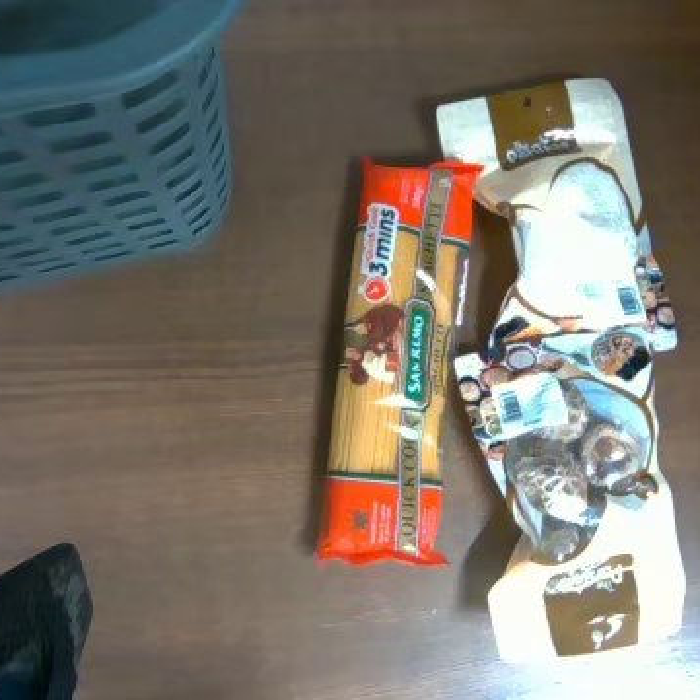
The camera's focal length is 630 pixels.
Give the distance from the end effector fingertips to the slim orange spaghetti packet at pixel (405, 385).
Approximately 13.7 inches.
